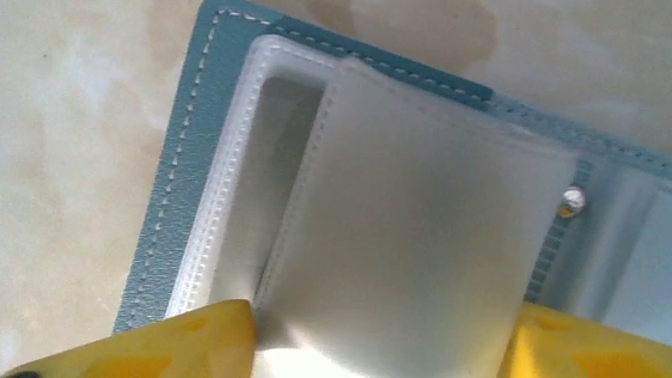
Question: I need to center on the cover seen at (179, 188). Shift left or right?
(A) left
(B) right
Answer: A

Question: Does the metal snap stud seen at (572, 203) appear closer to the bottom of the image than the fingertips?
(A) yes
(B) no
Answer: B

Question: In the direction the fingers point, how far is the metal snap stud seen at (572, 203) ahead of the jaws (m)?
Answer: 0.012 meters

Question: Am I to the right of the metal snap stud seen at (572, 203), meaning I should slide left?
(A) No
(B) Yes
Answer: A

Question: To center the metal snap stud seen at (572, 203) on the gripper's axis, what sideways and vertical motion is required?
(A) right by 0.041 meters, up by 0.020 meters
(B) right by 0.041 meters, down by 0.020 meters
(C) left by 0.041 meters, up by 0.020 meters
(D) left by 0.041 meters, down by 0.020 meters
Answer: A

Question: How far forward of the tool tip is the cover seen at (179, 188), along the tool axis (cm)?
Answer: 1.8 centimeters

